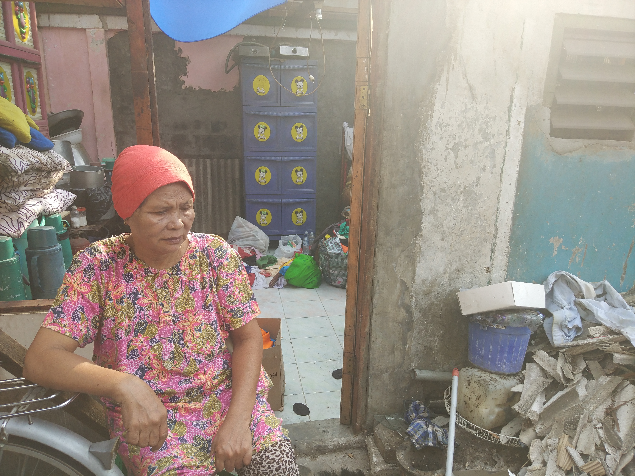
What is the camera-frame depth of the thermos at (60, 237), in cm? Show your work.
Edges: (46, 216), (69, 266)
Real span across the view: about 29.6 cm
Span in the image = sqrt((69 - 46)^2 + (266 - 216)^2) = 55 px
Focal length: about 420 px
Distance = focal length * real span / span in the image = 420 * 29.6 / 55 = 226.0 cm
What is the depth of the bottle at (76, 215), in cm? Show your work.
Edges: (73, 205), (75, 228)
Real span across the view: about 15.4 cm
Span in the image = sqrt((75 - 73)^2 + (228 - 205)^2) = 23 px
Distance = focal length * real span / span in the image = 420 * 15.4 / 23 = 281.2 cm
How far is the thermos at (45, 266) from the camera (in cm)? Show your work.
Edges: (40, 226), (50, 298)
Real span across the view: about 34.1 cm
Span in the image = sqrt((50 - 40)^2 + (298 - 226)^2) = 73 px
Distance = focal length * real span / span in the image = 420 * 34.1 / 73 = 196.2 cm
